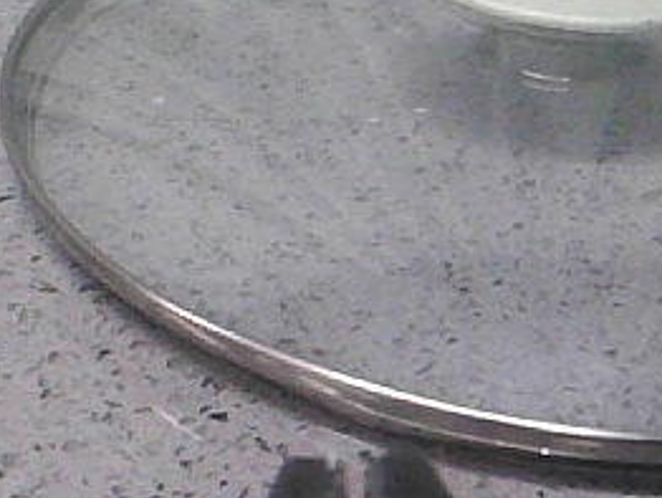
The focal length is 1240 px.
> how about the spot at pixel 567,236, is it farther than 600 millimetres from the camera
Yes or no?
No
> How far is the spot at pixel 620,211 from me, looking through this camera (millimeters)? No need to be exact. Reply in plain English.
Roughly 250 millimetres from the viewpoint.
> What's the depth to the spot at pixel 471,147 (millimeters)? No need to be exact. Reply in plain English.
The spot at pixel 471,147 sits about 268 millimetres away.
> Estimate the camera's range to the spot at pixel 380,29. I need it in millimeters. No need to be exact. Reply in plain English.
Its depth is about 318 millimetres.
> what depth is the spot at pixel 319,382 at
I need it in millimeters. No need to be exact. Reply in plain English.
Close to 197 millimetres.
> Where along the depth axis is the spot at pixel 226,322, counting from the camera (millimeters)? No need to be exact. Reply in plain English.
Roughly 215 millimetres from the viewpoint.
